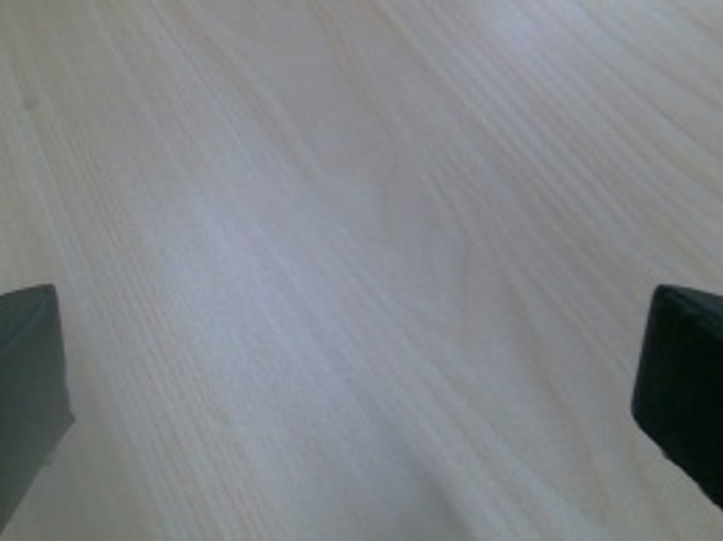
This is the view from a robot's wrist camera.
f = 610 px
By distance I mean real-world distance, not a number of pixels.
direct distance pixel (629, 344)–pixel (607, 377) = 1.4 cm
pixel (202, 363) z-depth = 16.9 cm
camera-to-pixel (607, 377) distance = 18.1 cm
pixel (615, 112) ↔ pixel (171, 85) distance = 16.3 cm
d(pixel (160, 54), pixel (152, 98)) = 2.3 cm
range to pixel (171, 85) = 21.6 cm
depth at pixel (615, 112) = 23.2 cm
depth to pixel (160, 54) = 22.3 cm
